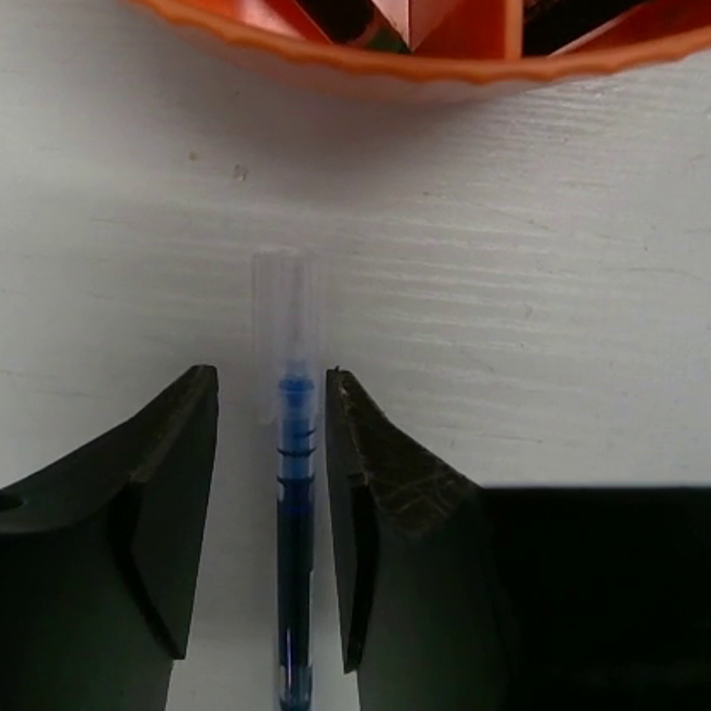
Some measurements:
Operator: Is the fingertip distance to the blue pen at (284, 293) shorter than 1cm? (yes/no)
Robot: No.
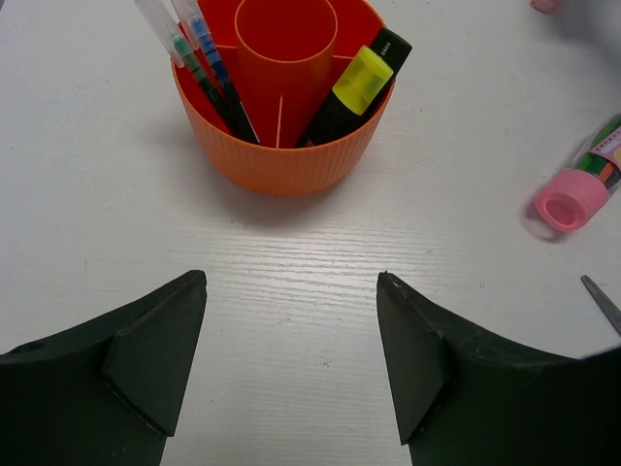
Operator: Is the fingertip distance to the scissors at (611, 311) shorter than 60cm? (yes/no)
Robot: Yes.
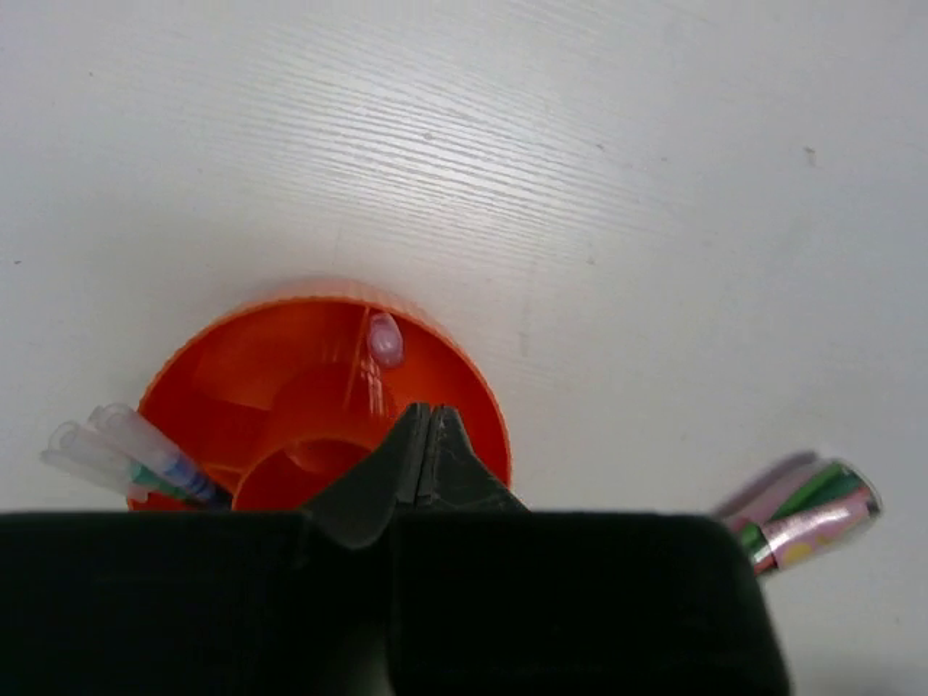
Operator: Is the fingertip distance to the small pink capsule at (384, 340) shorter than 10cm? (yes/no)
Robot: Yes.
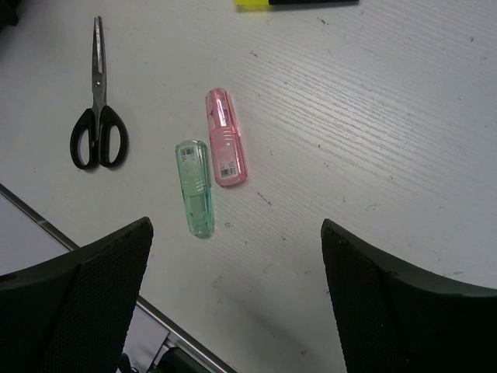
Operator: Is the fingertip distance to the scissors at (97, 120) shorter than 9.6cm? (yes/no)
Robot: No.
